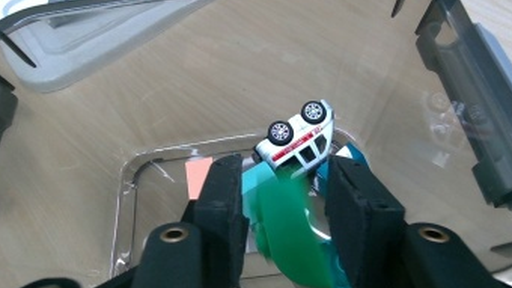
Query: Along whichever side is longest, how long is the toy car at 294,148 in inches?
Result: My estimate is 2.1 inches.
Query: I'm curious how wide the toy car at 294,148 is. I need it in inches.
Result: Probably around 1.5 inches.
